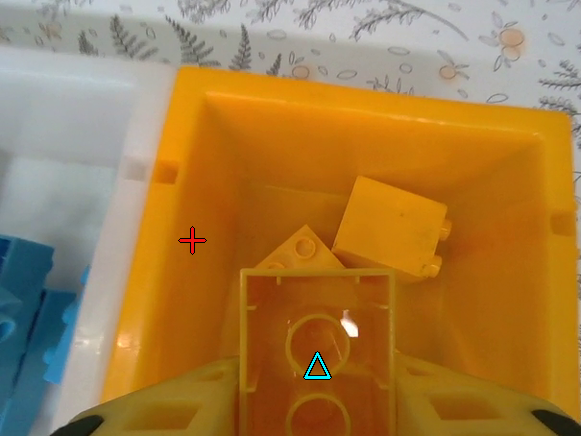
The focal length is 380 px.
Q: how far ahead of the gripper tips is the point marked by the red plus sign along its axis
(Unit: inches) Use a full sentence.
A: Counting only the direction the gripper points, the point marked by the red plus sign is ahead of the jaw tips by 1.4 inches.
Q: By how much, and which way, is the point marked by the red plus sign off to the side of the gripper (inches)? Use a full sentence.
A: Measured sideways from the fingers, the position of the point marked by the red plus sign is 1.5 inches to the left.
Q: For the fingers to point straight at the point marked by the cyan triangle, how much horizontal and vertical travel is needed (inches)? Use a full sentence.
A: The sideways and vertical offset from the gripper's axis to the point marked by the cyan triangle is 0.0 inches to the right and 0.6 inches up.
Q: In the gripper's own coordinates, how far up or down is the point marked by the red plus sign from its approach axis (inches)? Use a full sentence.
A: Relative to where the jaws point in the wrist view, the point marked by the red plus sign is 0.8 inches up.
